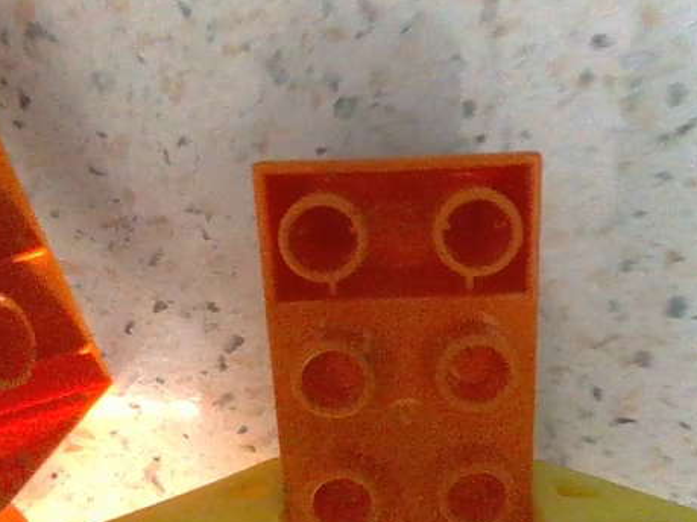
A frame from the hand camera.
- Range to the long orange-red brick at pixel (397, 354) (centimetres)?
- About 7.2 centimetres
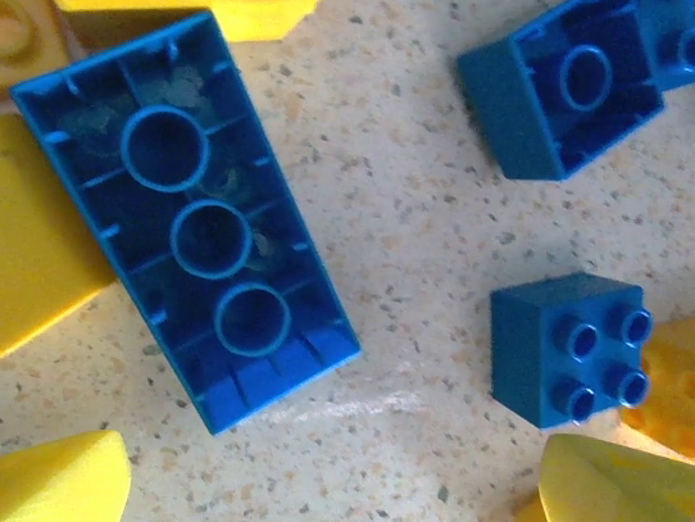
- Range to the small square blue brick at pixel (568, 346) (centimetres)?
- About 11.6 centimetres
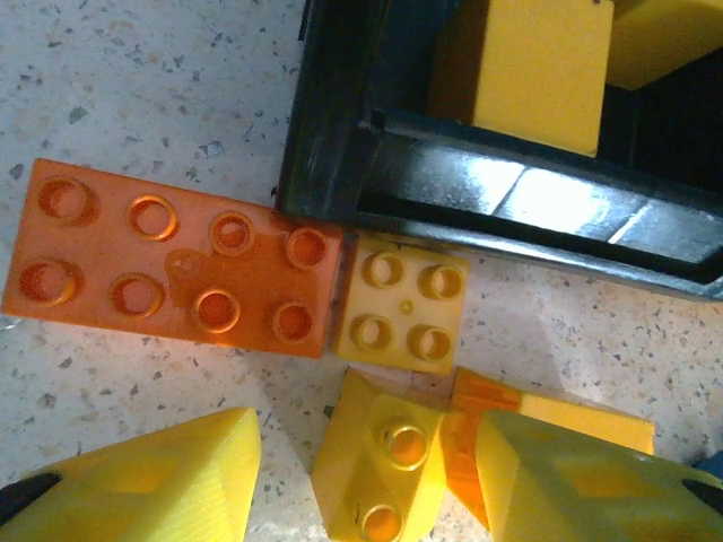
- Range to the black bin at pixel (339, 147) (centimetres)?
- About 7.5 centimetres
